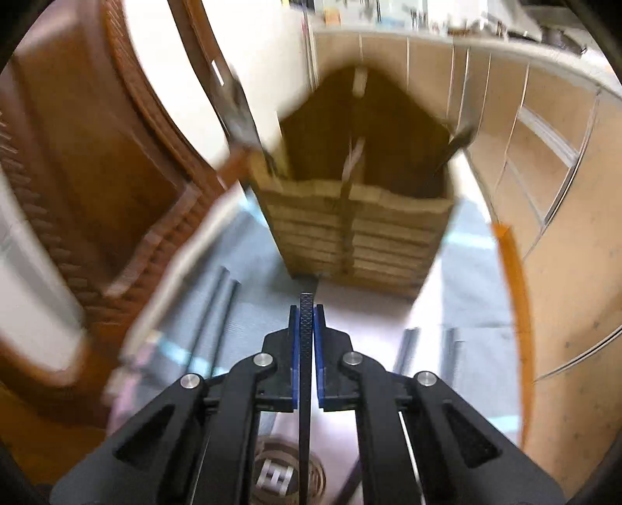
Prompt: Looking at this photo, what's the depth of point (x=195, y=255)?
(A) 0.070 m
(B) 0.149 m
(C) 0.317 m
(D) 0.678 m
Response: (C)

Prompt: Looking at this photo, what's the depth of point (x=151, y=208)?
(A) 1.983 m
(B) 0.905 m
(C) 0.188 m
(D) 0.413 m
Response: (C)

Prompt: Looking at this photo, what's the depth of point (x=176, y=320)?
(A) 0.249 m
(B) 0.357 m
Response: (A)

Prompt: Looking at this photo, what's the depth of point (x=460, y=114)?
(A) 0.767 m
(B) 1.217 m
Response: (B)

Prompt: Looking at this photo, what's the depth of point (x=310, y=267)?
(A) 2.569 m
(B) 0.552 m
(C) 1.191 m
(D) 0.256 m
Response: (D)

